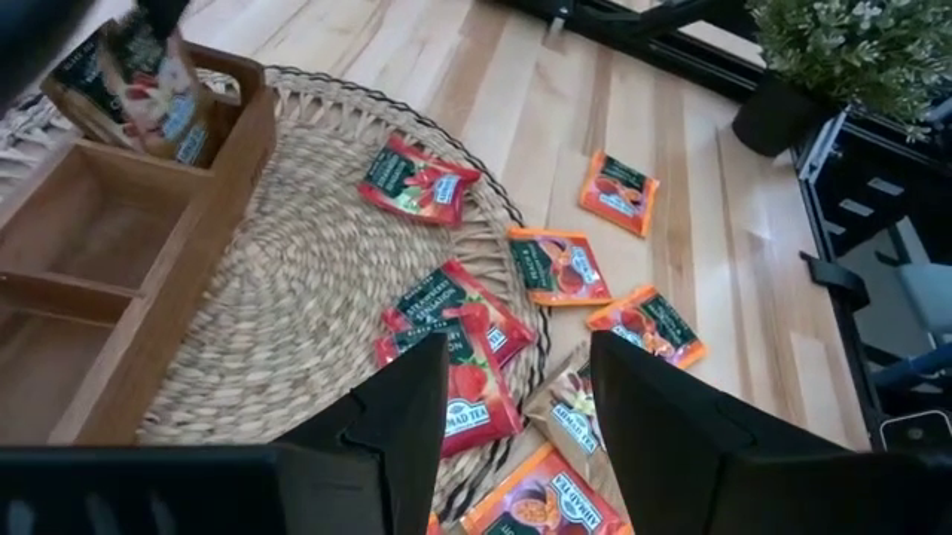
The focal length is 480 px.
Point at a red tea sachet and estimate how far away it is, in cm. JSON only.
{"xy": [414, 185], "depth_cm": 34.9}
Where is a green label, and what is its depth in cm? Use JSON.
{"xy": [533, 260], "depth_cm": 34.3}
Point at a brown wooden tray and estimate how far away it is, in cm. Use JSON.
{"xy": [121, 220], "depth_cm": 26.7}
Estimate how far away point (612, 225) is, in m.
0.405
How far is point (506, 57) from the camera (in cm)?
49.9
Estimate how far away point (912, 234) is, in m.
2.257
